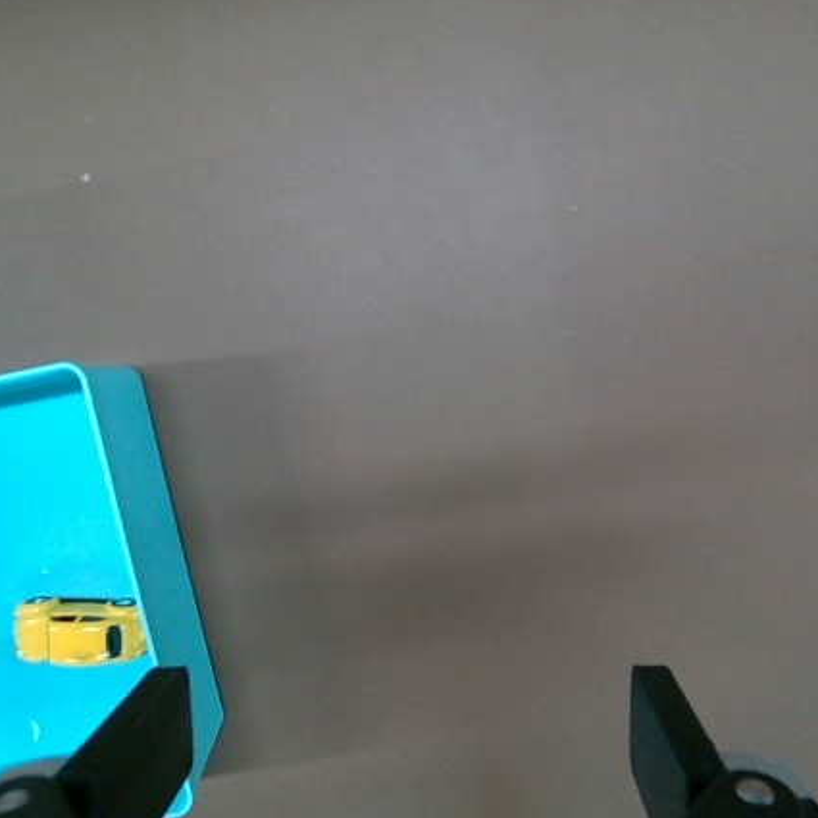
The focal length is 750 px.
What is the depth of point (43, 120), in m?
0.548
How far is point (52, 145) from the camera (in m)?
0.550
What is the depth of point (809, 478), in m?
0.582
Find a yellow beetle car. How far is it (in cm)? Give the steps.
Position in the image: (62, 630)
Opposite edges: (80, 599), (80, 664)
Size in pixels = 664 - 599 = 65 px
Real size ≈ 4.9 cm
Distance = focal length * real size / size in pixels = 750 * 4.9 / 65 = 56.5 cm
